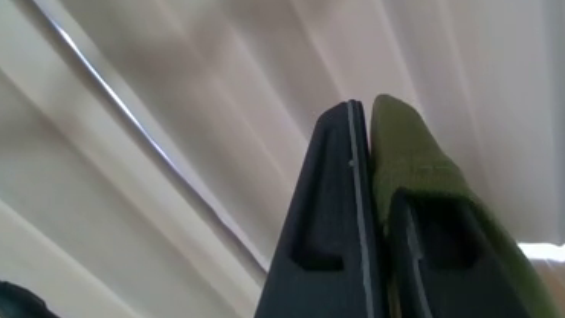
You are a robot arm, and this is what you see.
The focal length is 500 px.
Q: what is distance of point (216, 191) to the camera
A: 0.738 meters
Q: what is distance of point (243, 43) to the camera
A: 0.614 meters
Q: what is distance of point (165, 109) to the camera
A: 0.643 meters
